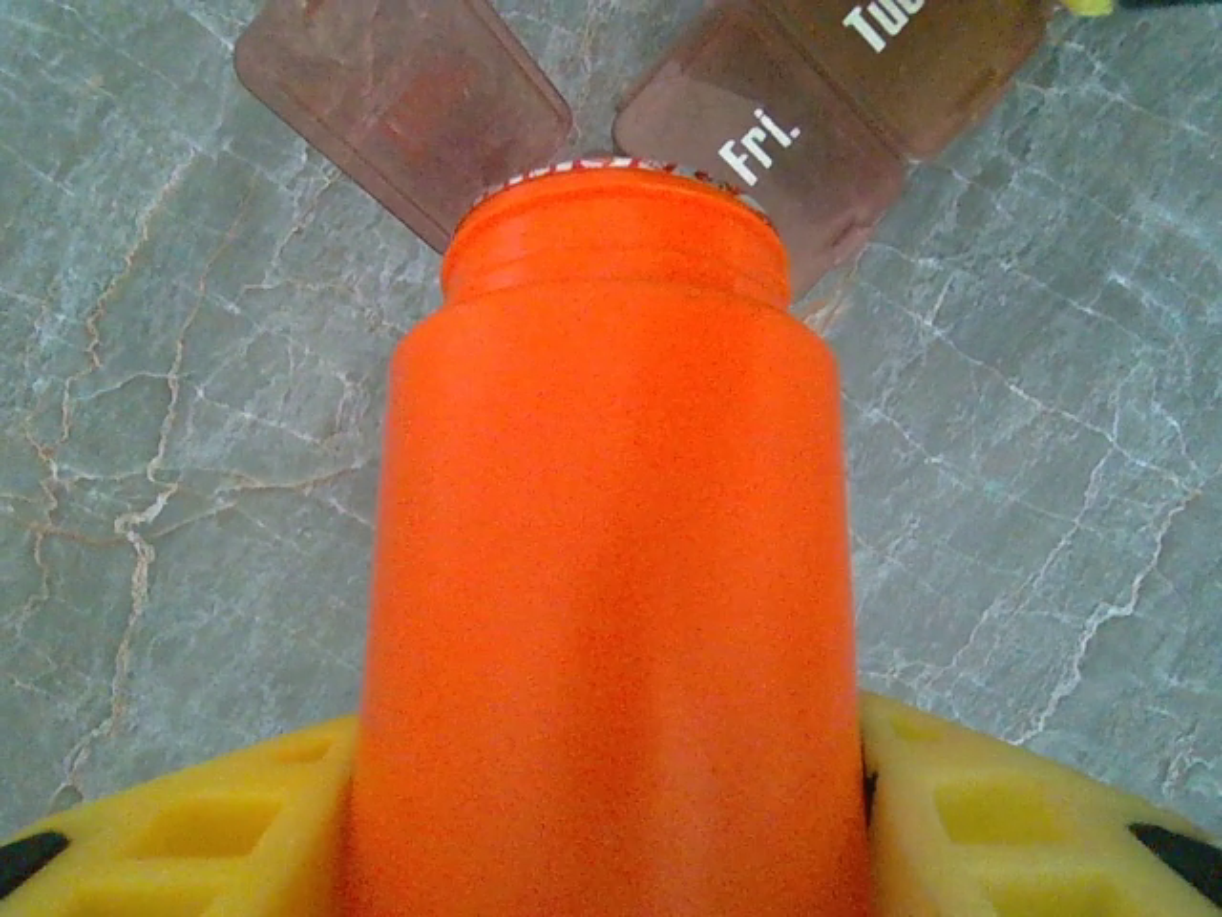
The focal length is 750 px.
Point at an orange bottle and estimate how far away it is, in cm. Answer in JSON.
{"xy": [608, 711], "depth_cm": 6.1}
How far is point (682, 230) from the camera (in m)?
0.076
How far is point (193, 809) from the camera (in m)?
0.066
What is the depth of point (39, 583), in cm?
13.9
